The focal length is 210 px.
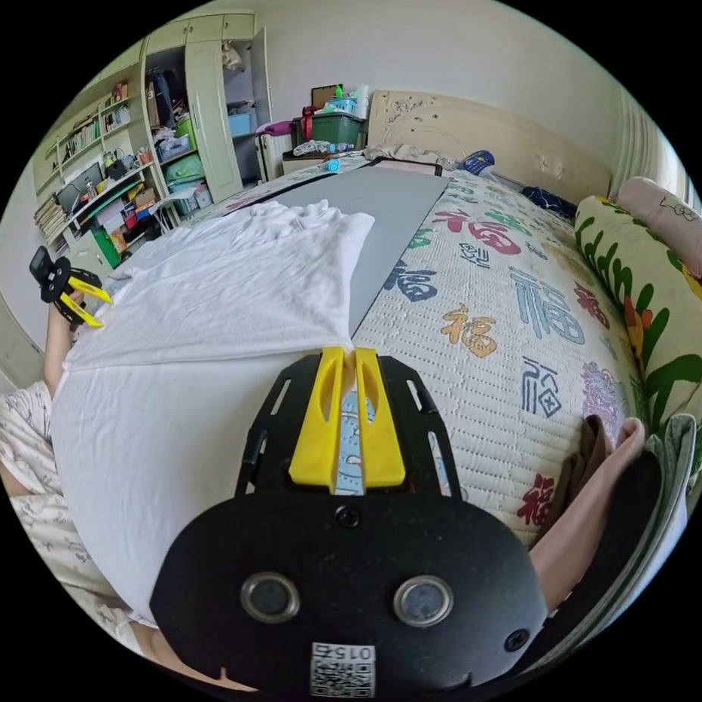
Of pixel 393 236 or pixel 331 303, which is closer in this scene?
pixel 331 303

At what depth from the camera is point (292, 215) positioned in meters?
0.397

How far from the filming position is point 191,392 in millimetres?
178

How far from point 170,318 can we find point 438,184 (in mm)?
1014

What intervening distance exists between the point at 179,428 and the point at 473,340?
323mm

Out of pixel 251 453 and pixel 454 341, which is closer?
pixel 251 453

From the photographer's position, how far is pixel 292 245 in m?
0.316

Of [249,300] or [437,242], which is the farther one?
[437,242]

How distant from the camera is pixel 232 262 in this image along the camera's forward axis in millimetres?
306

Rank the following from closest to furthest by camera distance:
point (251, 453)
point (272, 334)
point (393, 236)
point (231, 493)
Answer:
point (251, 453), point (231, 493), point (272, 334), point (393, 236)

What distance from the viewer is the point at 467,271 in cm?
30.4

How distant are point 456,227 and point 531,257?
0.198 meters

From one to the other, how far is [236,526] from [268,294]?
246 millimetres

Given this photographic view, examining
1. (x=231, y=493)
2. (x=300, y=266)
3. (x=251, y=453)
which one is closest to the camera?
(x=251, y=453)

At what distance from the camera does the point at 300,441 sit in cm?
6.9

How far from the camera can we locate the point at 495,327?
23.4 cm

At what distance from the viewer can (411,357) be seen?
21.4cm

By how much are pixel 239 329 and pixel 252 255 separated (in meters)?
0.170

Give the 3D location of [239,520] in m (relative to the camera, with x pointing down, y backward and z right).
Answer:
(0.044, -0.040, -0.029)

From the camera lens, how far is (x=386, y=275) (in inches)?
11.12

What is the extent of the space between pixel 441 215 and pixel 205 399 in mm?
598

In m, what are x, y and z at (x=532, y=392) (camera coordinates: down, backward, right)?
(0.044, -0.183, 0.200)

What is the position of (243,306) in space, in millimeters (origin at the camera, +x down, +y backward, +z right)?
(-54, -237, -130)
